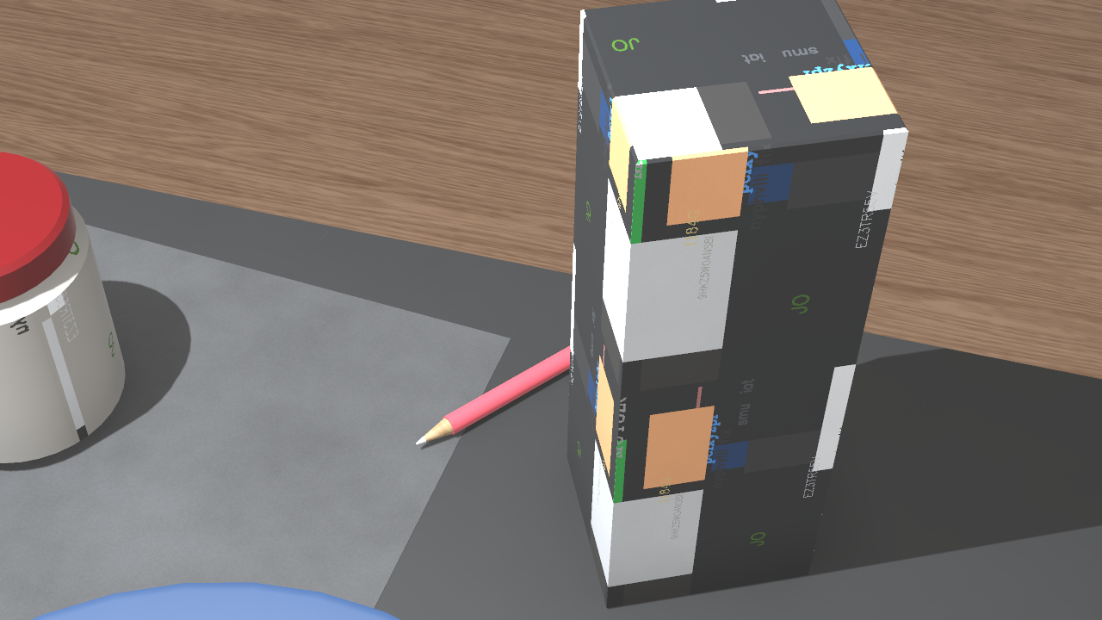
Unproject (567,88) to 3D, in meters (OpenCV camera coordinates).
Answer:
(0.020, -0.266, 1.889)

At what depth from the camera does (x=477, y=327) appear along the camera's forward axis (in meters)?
0.633

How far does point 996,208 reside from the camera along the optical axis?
1.749m

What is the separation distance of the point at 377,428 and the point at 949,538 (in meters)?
0.214

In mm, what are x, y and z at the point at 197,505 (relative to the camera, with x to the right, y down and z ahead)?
(-128, 71, 570)

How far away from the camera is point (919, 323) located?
1625mm

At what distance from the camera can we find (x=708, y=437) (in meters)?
0.483

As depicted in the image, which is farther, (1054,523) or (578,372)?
(1054,523)

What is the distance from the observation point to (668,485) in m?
0.497

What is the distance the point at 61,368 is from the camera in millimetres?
555

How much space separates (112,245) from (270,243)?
66mm

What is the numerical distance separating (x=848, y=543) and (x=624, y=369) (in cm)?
15.3

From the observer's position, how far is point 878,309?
1.638 meters

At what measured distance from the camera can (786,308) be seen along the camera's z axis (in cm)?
44.7

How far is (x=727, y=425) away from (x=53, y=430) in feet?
0.822

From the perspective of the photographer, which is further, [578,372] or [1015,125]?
[1015,125]

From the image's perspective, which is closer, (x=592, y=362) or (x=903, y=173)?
(x=592, y=362)

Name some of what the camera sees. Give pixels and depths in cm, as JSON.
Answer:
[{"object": "box", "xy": [719, 282], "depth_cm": 43.4}]
